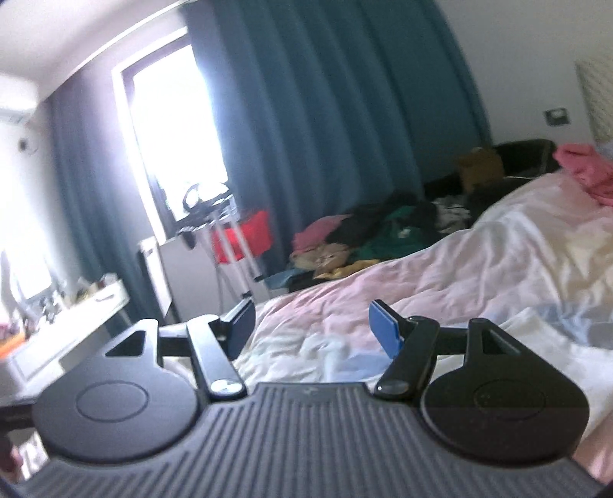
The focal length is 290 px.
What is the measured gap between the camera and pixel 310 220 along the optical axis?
1772 millimetres

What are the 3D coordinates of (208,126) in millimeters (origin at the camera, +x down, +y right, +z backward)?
(-841, -731, -1807)

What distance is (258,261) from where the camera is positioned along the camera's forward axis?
1.600 meters

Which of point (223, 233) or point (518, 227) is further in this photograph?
point (223, 233)

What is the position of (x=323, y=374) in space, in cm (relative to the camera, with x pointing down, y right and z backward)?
(21.5, 1.9, -43.9)

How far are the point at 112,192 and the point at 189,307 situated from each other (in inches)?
44.66

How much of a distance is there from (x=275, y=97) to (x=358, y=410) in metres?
1.863

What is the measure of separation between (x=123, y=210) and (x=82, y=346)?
111.5cm

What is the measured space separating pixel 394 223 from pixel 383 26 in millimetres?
1402

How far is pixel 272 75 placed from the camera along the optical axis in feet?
5.215

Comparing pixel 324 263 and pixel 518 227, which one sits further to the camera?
pixel 324 263

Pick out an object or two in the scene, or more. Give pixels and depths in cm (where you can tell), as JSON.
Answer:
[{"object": "bed", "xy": [479, 260], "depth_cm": 53.5}, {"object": "pink garment", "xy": [585, 164]}]

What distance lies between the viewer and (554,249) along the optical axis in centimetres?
43.3

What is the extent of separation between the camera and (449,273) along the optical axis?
0.550 metres

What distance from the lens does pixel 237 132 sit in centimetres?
168.2

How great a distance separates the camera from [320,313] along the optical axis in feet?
2.006

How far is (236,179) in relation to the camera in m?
1.739
